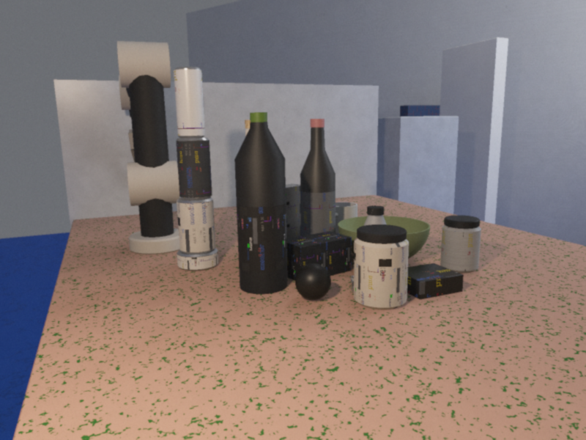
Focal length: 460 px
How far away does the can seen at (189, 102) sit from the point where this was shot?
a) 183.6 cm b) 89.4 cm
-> b)
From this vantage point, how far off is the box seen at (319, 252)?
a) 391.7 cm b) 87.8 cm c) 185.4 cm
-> b)
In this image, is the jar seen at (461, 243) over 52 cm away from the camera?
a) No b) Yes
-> b)
